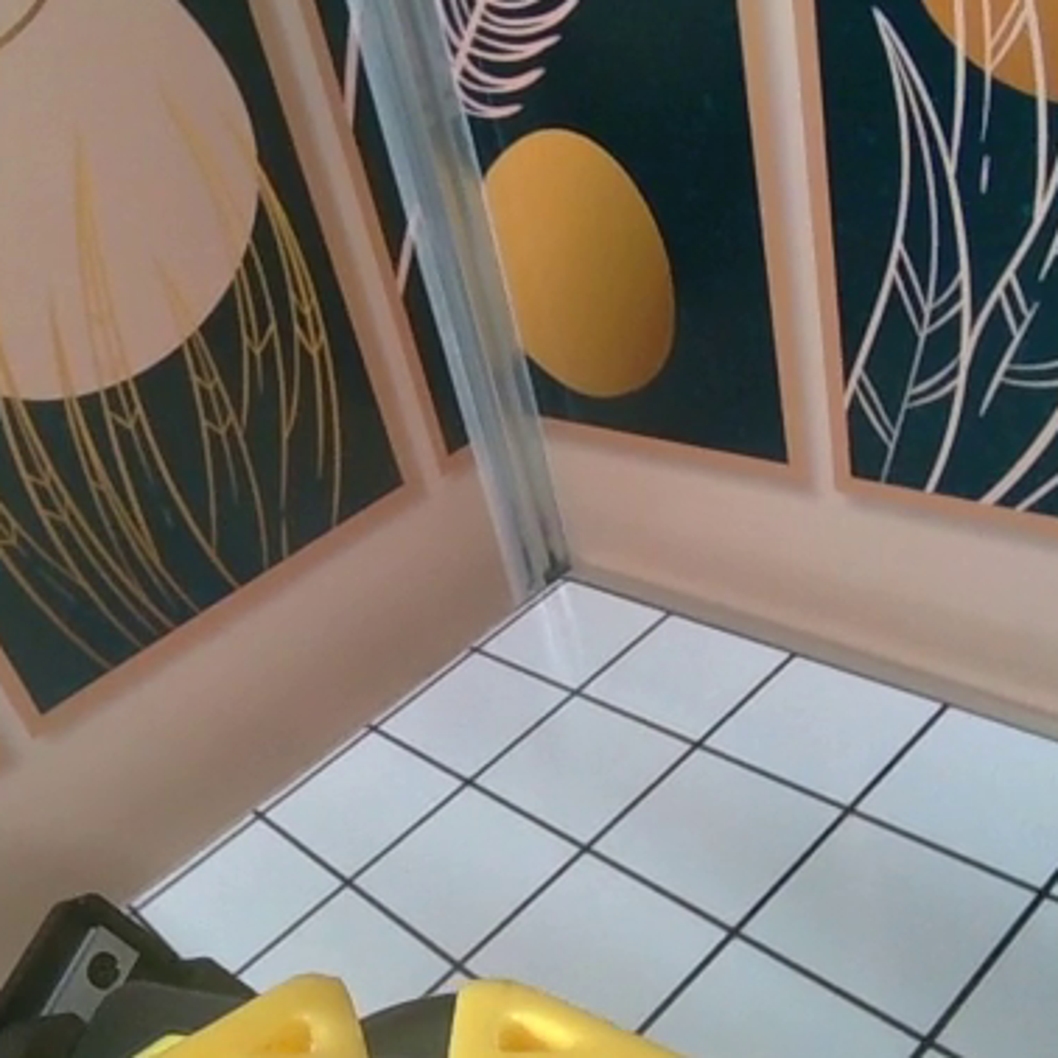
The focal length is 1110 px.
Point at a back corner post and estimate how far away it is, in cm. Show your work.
Pixel: (460, 267)
Opposite edges: (422, 280), (495, 261)
Span in pixels = √((495 - 422)² + (280 - 261)²) = 75 px
True span ≈ 5.3 cm
Distance from the camera = focal length × true span / span in pixels = 1110 × 5.3 / 75 = 78.4 cm
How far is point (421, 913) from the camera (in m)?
0.617
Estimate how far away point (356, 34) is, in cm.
69.3
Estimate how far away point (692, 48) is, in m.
0.570
